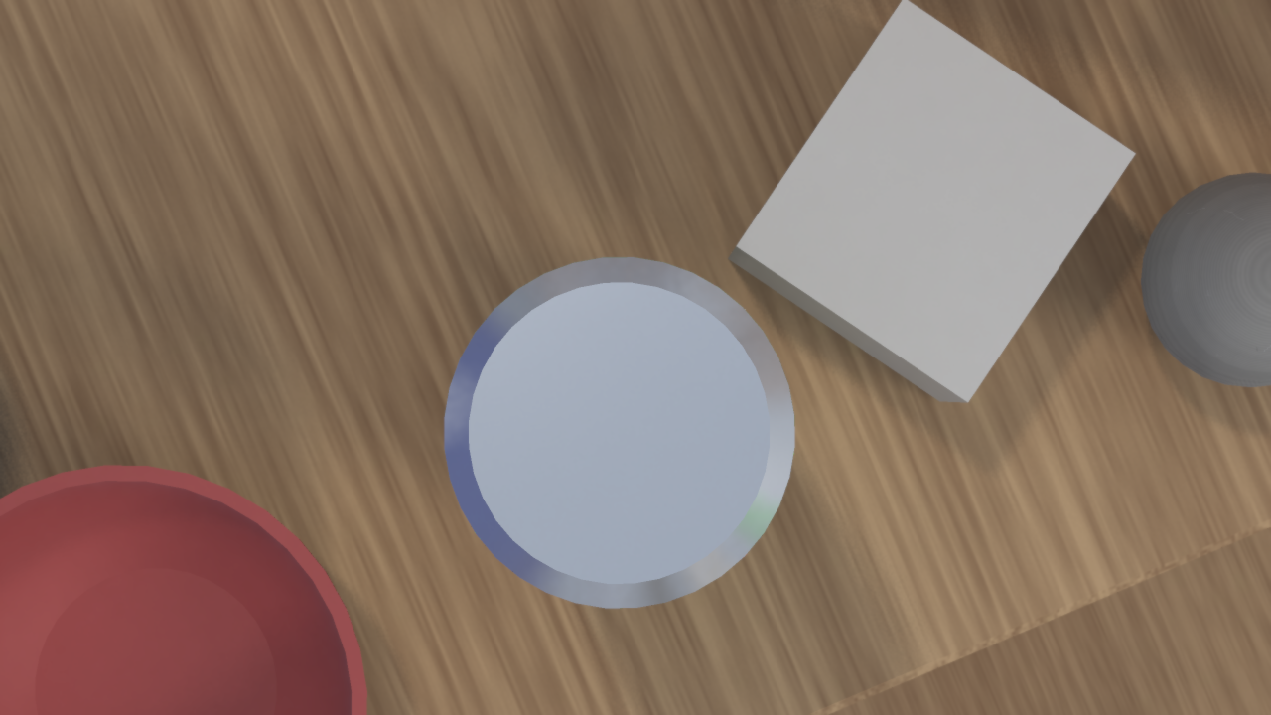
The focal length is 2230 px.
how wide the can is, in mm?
~52 millimetres.

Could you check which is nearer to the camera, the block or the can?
The can.

